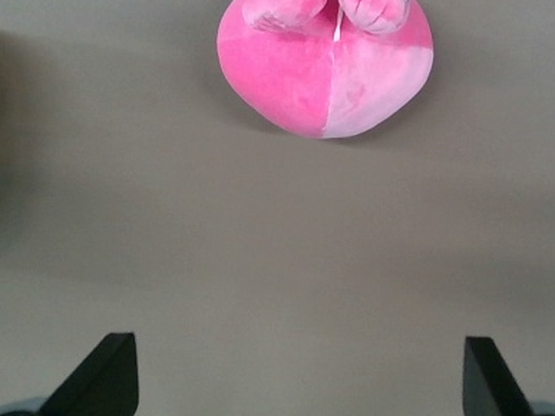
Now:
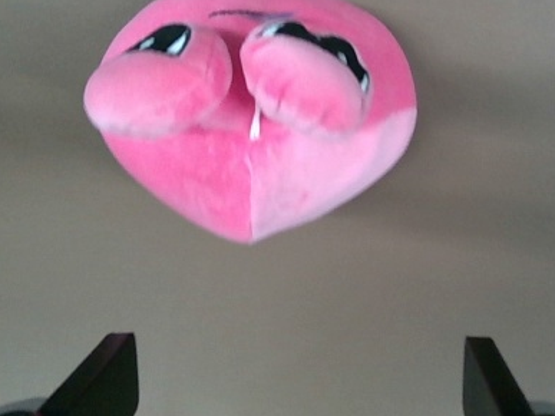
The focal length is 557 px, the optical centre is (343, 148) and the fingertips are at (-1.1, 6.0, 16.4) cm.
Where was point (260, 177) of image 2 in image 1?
[338, 67]
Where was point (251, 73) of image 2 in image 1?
out of view
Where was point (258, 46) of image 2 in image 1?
out of view
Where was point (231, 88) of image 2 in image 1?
[325, 7]
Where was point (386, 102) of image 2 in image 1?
[414, 36]
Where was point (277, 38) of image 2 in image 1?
out of view
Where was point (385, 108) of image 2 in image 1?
[414, 39]
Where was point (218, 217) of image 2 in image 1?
[305, 103]
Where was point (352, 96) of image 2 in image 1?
[399, 0]
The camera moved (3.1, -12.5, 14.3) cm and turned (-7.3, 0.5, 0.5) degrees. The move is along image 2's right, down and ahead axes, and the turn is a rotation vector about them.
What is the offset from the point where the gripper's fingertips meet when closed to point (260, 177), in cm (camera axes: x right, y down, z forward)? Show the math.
In image 1: (338, 67)
Lens distortion: small
With the camera's turn undone = (338, 67) rotated by (7.3, -0.5, -0.5) degrees = (332, -7)
Disparity in y = -7 - 177 = -184 px
Pixels from centre = -7 - 148 = -155 px
Depth = (focal length * move down - pixels from centre * move ahead) / disparity = (557 * (-12.5) - (-155) * 14.3) / (-184) = (-6962.5 - (-2216.5)) / (-184) = -4746 / (-184) = 25.8 cm
Right of the camera = (x - centre x) * depth / focal length = (260 - 343) * 25.8 / 557 = -3.8 cm
Down from the camera = (y - centre y) * depth / focal length = (177 - 148) * 25.8 / 557 = 1.3 cm
From the fingertips = (right, down, depth) - fingertips = (-3.8, 1.3, 25.8) - (-1.1, 6.0, 16.4) = (-2.7, -4.7, 9.4) cm
Would closing now pinch that exact spot? no
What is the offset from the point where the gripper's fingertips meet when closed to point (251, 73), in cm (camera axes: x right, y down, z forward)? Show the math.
In image 1: out of view, so can't triangulate
Depth by eye: about 21.3 cm
Right of the camera = (x - centre x) * depth / focal length = (251 - 343) * 21.3 / 557 = -3.5 cm
Down from the camera = (y - centre y) * depth / focal length = (73 - 148) * 21.3 / 557 = -2.9 cm
From the fingertips = (right, down, depth) - fingertips = (-3.5, -2.9, 21.3) - (-1.1, 6.0, 16.4) = (-2.4, -8.9, 4.9) cm
Would closing now pinch that exact spot? no
